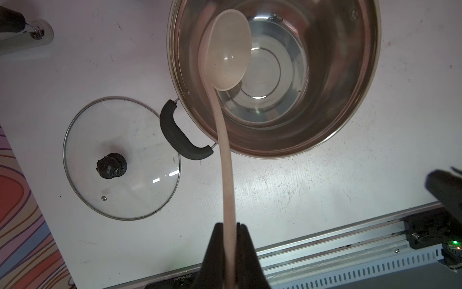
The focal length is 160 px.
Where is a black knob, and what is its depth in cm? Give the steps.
Pixel: (111, 166)
Opposite edges: (105, 156), (117, 176)
Apparent size = sqrt((117 - 105)^2 + (176 - 156)^2) = 23 px
True size: about 4.1 cm
Distance = focal length * true size / apparent size = 160 * 4.1 / 23 = 28.5 cm
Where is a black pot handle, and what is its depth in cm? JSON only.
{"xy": [193, 153], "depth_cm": 20.7}
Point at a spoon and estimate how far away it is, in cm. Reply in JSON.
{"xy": [225, 47], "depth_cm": 21.2}
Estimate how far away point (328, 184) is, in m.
0.352
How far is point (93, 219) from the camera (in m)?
0.366
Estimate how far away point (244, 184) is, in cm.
35.5
